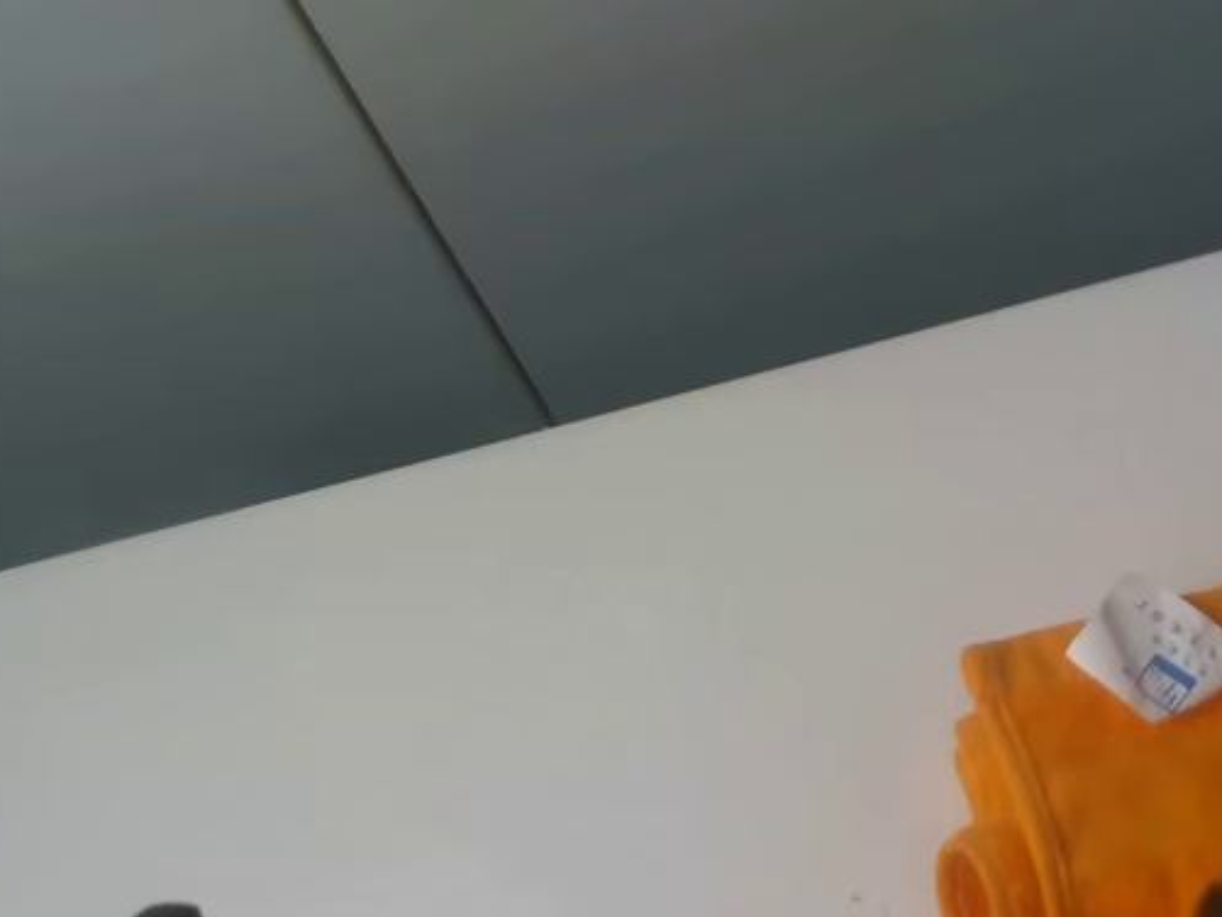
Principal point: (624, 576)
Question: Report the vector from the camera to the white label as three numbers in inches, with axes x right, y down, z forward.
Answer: (5.3, 0.7, 14.9)

